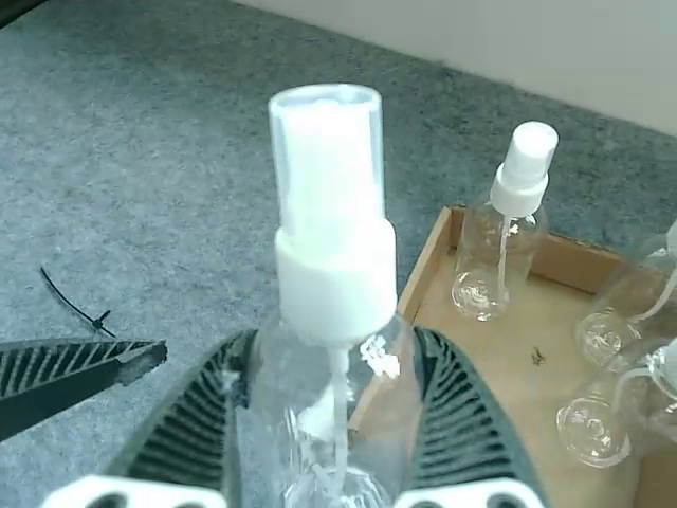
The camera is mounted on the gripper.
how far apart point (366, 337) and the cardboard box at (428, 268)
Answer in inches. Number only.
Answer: 7.9
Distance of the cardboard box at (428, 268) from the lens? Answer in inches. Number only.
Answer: 11.6
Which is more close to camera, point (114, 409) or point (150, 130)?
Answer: point (114, 409)
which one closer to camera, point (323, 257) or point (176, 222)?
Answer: point (323, 257)
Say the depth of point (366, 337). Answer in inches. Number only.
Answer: 3.8
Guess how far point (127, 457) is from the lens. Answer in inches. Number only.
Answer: 2.9
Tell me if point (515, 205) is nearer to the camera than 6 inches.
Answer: No
